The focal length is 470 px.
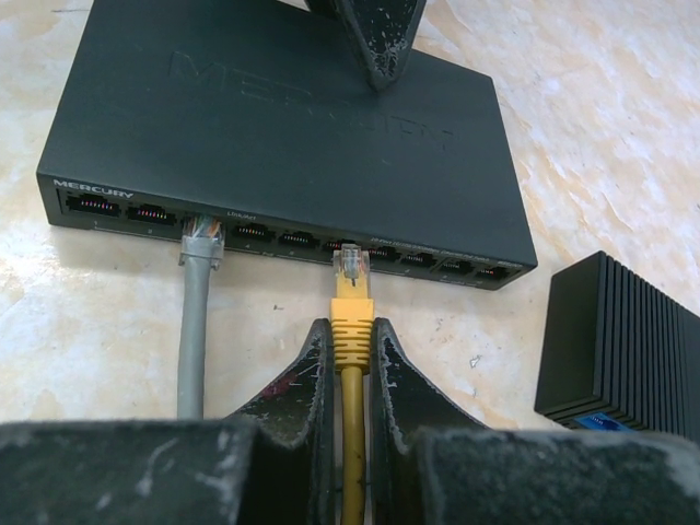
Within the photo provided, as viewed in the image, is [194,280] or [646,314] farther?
[646,314]

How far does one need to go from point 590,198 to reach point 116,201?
22.7 cm

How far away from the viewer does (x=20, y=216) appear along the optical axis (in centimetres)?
13.6

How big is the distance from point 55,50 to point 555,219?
0.217 meters

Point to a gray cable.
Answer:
(194, 317)

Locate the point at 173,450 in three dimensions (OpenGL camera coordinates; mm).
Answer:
(-12, -13, -33)

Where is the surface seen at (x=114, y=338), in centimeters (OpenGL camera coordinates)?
(-6.4, -2.1, -13.1)

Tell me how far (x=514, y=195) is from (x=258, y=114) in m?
0.102

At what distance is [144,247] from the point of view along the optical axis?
0.146 meters

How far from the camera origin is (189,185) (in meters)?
0.131

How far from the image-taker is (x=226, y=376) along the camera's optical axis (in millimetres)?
138

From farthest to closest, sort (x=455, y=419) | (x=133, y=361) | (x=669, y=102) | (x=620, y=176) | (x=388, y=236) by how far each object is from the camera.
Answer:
(x=669, y=102) → (x=620, y=176) → (x=388, y=236) → (x=133, y=361) → (x=455, y=419)

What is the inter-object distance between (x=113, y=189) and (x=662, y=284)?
25.5 cm

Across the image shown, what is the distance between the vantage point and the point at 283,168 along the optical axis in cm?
14.6

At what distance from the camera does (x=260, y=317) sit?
5.89 inches

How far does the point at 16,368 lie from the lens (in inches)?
4.72

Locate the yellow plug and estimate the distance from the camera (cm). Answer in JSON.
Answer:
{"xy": [350, 268], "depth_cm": 14.7}

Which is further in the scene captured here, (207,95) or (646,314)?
(646,314)

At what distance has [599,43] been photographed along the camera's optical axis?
345mm
